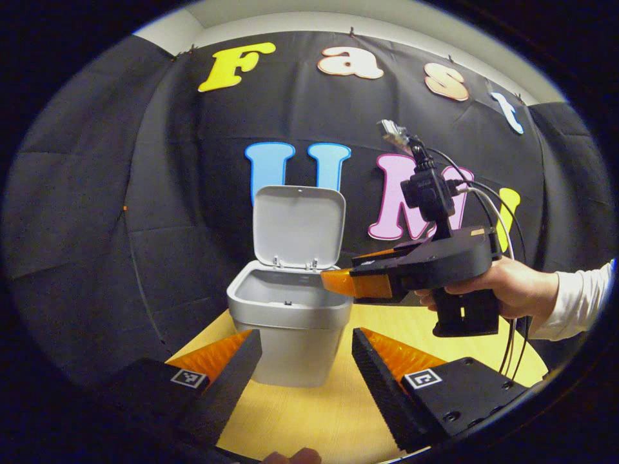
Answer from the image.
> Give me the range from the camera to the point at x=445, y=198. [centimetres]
16.8 centimetres
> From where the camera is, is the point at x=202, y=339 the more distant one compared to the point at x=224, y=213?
No
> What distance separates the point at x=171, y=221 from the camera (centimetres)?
65.9 centimetres
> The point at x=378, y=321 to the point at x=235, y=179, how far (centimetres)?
74.7 centimetres
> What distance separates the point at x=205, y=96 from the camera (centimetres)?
54.2 centimetres
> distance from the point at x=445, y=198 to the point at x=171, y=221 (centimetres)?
81.9 centimetres
